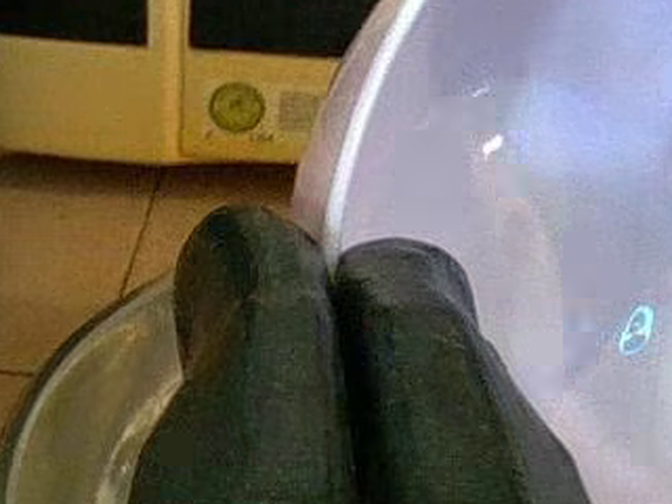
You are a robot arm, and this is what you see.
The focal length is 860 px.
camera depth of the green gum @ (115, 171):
Not in view.
